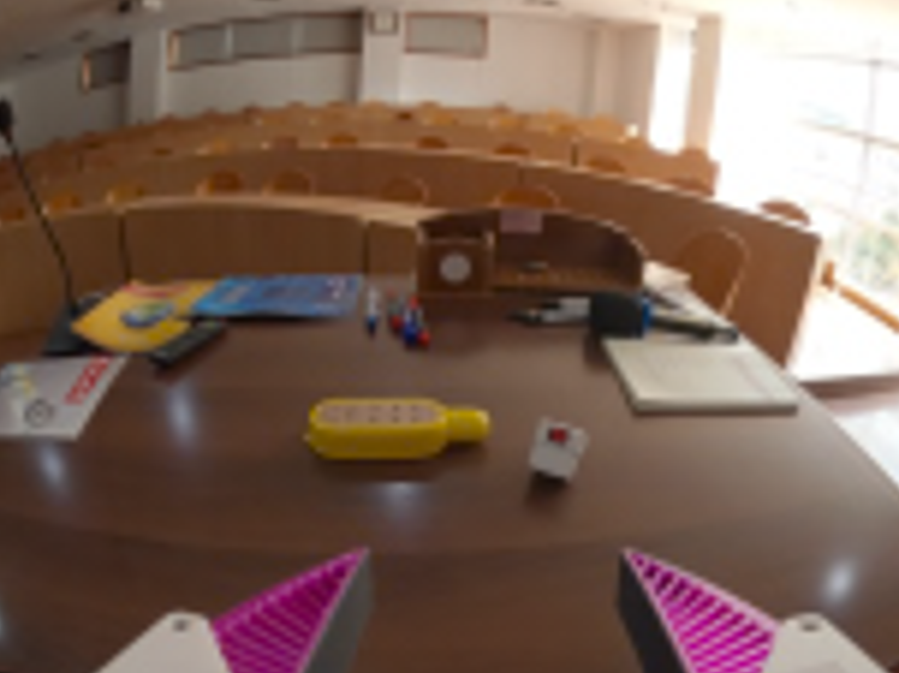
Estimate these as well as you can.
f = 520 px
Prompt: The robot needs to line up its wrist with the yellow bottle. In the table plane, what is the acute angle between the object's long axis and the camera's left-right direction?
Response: 4 degrees

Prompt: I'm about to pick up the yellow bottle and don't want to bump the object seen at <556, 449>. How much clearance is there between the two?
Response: 2.4 inches

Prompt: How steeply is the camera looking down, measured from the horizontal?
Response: 26 degrees

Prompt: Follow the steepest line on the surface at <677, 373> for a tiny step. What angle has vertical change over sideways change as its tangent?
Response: 1 degree

